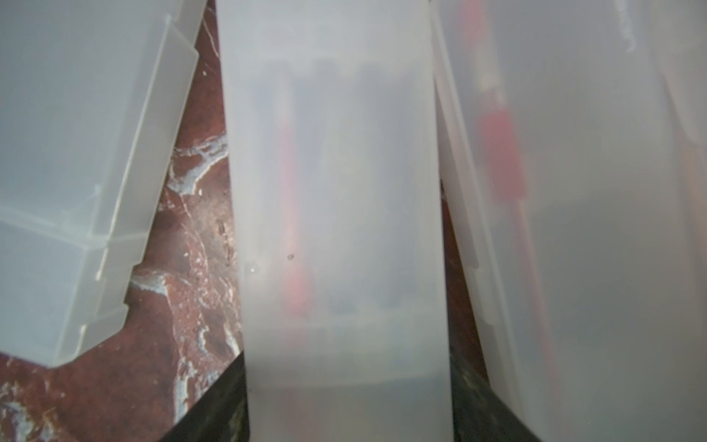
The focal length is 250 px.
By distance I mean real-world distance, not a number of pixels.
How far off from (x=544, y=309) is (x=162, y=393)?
157 mm

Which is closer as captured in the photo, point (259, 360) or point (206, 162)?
point (259, 360)

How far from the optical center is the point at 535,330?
88mm

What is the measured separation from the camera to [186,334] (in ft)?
0.352

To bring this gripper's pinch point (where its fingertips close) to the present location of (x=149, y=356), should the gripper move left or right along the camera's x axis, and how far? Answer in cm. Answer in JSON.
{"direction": "left", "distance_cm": 8.6}

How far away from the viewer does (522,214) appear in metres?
0.087

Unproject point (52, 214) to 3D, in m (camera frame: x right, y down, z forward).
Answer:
(-0.096, -0.001, 0.081)

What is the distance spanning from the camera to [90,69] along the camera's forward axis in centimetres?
8.1

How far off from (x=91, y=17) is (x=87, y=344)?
10.5 cm

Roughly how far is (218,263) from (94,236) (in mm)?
40

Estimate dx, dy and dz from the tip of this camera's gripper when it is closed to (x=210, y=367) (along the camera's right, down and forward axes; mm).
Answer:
(-60, 10, 13)

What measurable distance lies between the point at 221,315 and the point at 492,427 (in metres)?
0.102

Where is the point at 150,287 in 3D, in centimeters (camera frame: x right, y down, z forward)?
(-8.5, 2.8, 10.7)

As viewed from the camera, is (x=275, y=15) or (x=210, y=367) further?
(x=210, y=367)

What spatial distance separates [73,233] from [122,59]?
0.183 feet

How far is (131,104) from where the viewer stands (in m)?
0.083

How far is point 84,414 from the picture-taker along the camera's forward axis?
0.354 ft

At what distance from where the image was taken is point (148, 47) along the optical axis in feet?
0.269

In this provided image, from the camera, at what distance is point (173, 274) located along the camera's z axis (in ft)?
0.349

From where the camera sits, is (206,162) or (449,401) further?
(206,162)

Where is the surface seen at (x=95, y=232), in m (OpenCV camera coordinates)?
(-0.085, 0.005, 0.083)

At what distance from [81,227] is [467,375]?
0.132 meters

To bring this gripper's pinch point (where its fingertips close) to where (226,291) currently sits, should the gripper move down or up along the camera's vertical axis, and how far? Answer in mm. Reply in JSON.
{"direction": "up", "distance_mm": 21}

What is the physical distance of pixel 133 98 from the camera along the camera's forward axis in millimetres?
83

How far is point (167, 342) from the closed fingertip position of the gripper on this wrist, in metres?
0.079
